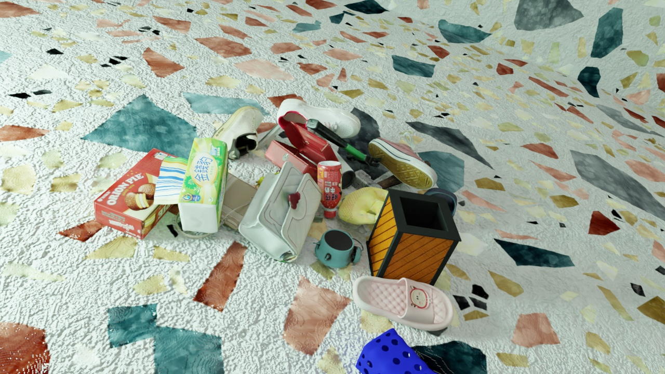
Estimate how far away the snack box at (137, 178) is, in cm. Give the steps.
Edge pixels: (100, 223), (176, 156)
Actual size across the line of sight ≈ 22.8 cm
Apparent size = √((176 - 100)² + (223 - 156)²) = 101 px
Focal length ≈ 480 px
Distance = focal length × actual size / apparent size = 480 × 22.8 / 101 = 108.4 cm
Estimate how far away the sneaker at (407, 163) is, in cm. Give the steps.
Edge pixels: (375, 138), (431, 187)
Actual size across the line of sight ≈ 21.2 cm
Apparent size = √((431 - 375)² + (187 - 138)²) = 74 px
Distance = focal length × actual size / apparent size = 480 × 21.2 / 74 = 137.5 cm
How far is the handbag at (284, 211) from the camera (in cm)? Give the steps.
Edge pixels: (306, 173), (265, 253)
Actual size across the line of sight ≈ 20.2 cm
Apparent size = √((306 - 265)² + (253 - 173)²) = 90 px
Distance = focal length × actual size / apparent size = 480 × 20.2 / 90 = 107.7 cm
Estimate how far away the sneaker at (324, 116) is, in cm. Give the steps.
Edge pixels: (276, 113), (360, 124)
Actual size across the line of sight ≈ 23.6 cm
Apparent size = √((360 - 276)² + (124 - 113)²) = 85 px
Distance = focal length × actual size / apparent size = 480 × 23.6 / 85 = 133.3 cm
